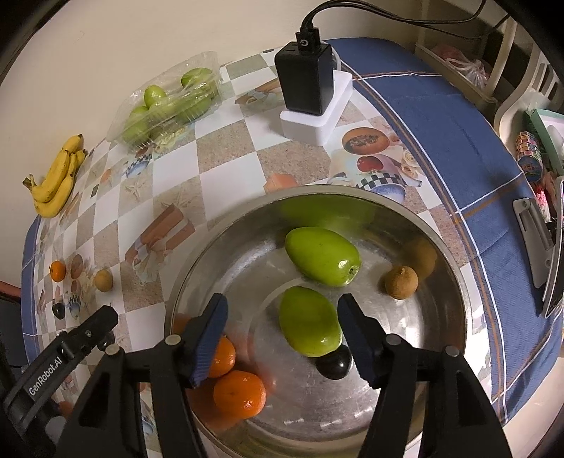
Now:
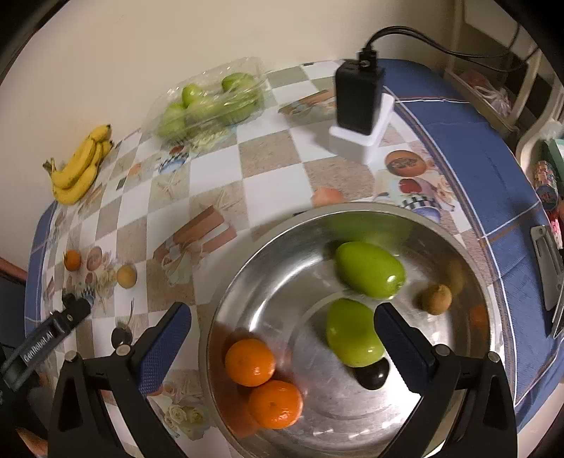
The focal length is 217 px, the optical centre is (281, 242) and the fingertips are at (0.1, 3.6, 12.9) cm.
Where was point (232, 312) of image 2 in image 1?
[191, 306]
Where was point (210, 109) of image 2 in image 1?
[168, 108]
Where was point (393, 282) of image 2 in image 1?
[345, 267]
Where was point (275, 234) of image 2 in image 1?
[224, 225]
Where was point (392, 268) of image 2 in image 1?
[342, 252]
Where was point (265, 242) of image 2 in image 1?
[215, 235]
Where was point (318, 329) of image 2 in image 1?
[275, 318]
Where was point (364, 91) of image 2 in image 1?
[306, 71]
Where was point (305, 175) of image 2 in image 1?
[259, 163]
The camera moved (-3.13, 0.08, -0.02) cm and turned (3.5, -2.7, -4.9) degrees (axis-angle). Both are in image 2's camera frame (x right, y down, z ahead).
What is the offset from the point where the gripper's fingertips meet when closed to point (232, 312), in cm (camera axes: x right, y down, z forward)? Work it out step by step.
In image 1: (191, 306)
Lens distortion: too large to triangulate
Estimated depth ≈ 15.8 cm
Right of the camera ≈ -3.7 cm
Down from the camera ≈ 5.4 cm
From the fingertips = (right, down, depth) - fingertips = (-3.7, 5.4, 15.8) - (0.1, 3.6, 12.9) = (-3.8, 1.8, 2.9) cm
Is that point where the fingertips would close? no
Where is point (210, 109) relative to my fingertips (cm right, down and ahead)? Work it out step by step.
In image 1: (168, 108)
Lens distortion: too large to triangulate
Estimated depth ≈ 22.7 cm
Right of the camera ≈ -8.9 cm
Down from the camera ≈ -16.9 cm
From the fingertips = (right, down, depth) - fingertips = (-8.9, -16.9, 22.7) - (0.1, 3.6, 12.9) = (-9.0, -20.5, 9.8) cm
Is that point where the fingertips would close? no
